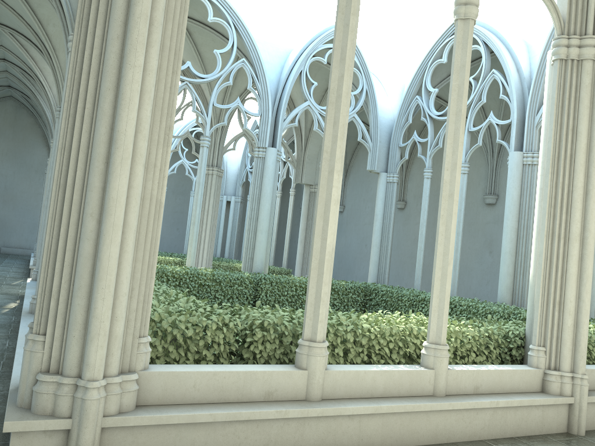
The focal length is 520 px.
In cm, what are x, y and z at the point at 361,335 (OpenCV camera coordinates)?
(58, 103, 474)

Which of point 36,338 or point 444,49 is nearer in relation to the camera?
point 36,338

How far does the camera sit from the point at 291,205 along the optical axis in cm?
2041

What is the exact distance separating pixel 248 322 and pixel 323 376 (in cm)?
79

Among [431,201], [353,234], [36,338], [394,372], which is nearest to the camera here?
[36,338]

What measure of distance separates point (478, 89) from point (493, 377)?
8909 mm

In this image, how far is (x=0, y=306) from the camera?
360 inches

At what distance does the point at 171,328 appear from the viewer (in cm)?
394

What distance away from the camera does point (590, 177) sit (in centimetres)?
528

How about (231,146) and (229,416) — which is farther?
(231,146)

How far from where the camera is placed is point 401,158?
20800mm

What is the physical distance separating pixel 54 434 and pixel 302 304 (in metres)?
9.45

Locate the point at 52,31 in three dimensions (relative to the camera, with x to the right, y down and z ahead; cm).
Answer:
(-677, -531, 1424)

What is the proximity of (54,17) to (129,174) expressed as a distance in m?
13.2

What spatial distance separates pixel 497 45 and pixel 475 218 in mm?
7002

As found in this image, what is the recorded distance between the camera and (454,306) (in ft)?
34.7

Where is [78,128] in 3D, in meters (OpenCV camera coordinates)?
(-1.38, -0.60, 3.26)

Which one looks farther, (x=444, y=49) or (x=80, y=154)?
(x=444, y=49)

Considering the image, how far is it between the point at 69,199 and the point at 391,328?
3086mm

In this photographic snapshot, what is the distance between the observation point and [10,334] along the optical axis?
6.91 m

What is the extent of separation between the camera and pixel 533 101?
10.6 meters

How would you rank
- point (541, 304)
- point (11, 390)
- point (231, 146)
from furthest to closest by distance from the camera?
1. point (231, 146)
2. point (541, 304)
3. point (11, 390)

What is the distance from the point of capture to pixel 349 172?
24741mm
